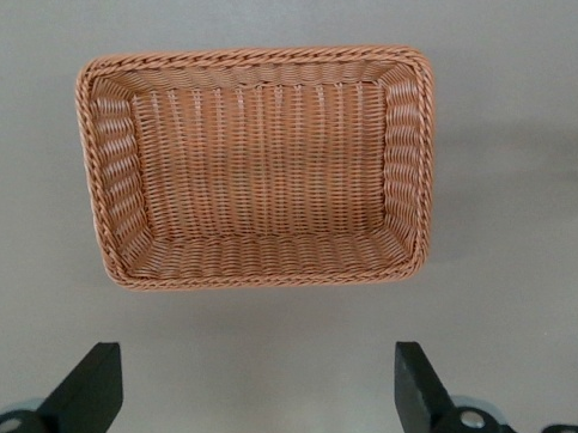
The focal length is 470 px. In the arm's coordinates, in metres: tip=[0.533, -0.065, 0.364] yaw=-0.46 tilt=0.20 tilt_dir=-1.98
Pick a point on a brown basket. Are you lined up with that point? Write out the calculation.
Brown basket: at (92, 174)
Spot straight below the gripper: (275, 141)
Offset right in the picture ≈ -0.178 m
Offset up in the picture ≈ -0.016 m
Picture right, in the arm's axes = (cos(yaw), sin(yaw)) = (cos(-0.46), sin(-0.46)) = (0.896, -0.444)
Picture up, in the arm's axes = (-sin(yaw), cos(yaw)) = (0.444, 0.896)
Move = offset right × picture right + offset up × picture up = -0.178 × (0.896, -0.444) + (-0.016) × (0.444, 0.896) = (-0.167, 0.065) m
New position = tip + move = (0.533, -0.065) + (-0.167, 0.065) = (0.366, 0.000) m
Length of the move = √((-0.167)² + 0.065²) = 0.179 m
Lined up (within 0.02 m)? 0.179 ≥ 0.02, so no
